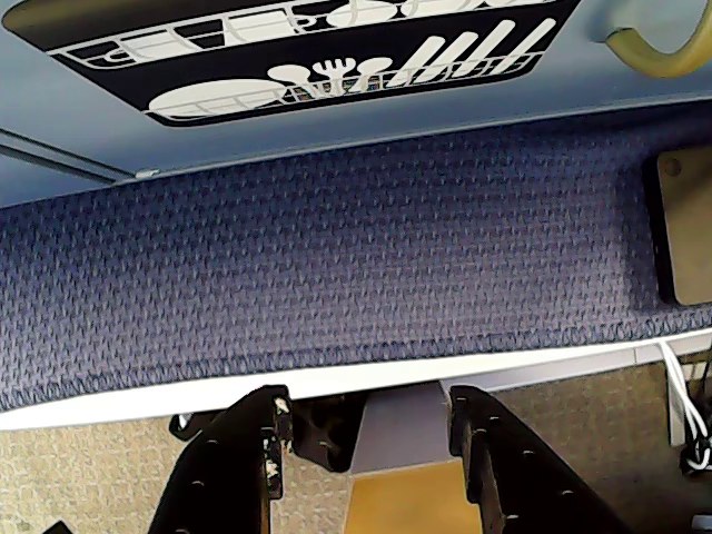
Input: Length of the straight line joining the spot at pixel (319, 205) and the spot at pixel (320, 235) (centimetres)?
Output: 1.1 centimeters
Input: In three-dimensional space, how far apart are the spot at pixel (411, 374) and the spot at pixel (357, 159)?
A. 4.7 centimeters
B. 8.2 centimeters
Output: B
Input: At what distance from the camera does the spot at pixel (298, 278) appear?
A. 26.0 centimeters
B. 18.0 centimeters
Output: A
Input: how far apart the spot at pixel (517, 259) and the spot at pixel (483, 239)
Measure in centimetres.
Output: 1.4 centimeters
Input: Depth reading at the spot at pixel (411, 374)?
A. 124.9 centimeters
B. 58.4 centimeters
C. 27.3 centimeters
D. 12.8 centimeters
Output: C
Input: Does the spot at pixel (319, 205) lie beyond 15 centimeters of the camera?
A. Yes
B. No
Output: A
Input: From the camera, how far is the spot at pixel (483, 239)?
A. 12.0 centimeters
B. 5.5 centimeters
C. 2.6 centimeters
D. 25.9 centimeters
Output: D
